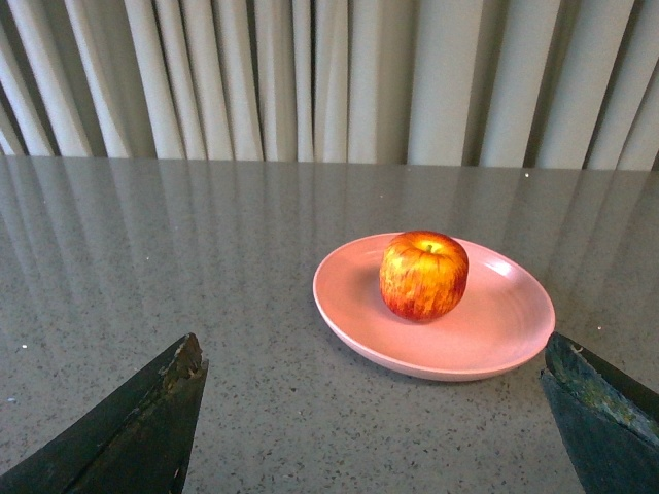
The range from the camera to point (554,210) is 0.569 m.
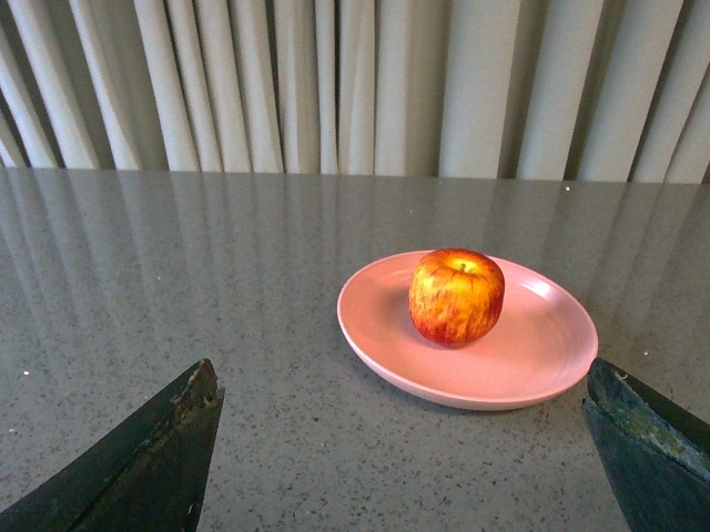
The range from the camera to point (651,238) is 0.540 m.
